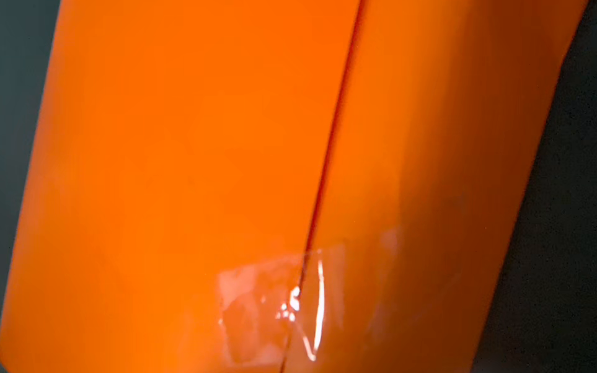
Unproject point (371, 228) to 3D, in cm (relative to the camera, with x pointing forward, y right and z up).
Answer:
(7.1, 1.3, -0.7)

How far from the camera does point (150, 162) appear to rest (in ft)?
0.361

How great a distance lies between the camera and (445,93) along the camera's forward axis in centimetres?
7.1

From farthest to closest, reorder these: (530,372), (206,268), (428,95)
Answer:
(530,372) > (206,268) > (428,95)

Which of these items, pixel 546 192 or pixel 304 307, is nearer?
pixel 304 307

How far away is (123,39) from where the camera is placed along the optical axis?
0.120 m

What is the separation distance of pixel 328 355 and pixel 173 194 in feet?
0.177

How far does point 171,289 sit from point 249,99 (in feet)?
0.154

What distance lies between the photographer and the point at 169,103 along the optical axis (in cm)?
10.7

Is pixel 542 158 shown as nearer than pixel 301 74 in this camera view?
No

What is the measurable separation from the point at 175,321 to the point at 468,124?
0.075 metres

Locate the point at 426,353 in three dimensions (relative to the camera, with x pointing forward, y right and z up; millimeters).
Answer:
(86, 27, -33)

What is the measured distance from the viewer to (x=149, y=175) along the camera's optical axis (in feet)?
0.362

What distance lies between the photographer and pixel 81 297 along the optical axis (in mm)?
124

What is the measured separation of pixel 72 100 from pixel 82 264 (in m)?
0.049

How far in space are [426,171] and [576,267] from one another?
82 millimetres

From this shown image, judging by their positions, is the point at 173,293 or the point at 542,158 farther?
the point at 542,158

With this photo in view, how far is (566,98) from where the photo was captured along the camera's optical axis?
0.128 metres

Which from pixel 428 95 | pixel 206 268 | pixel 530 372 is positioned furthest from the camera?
pixel 530 372

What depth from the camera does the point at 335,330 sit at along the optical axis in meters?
0.074

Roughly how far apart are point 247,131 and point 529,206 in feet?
0.308

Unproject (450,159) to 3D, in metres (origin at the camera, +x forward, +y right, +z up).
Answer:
(0.075, 0.027, 0.004)

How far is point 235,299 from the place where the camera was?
87mm
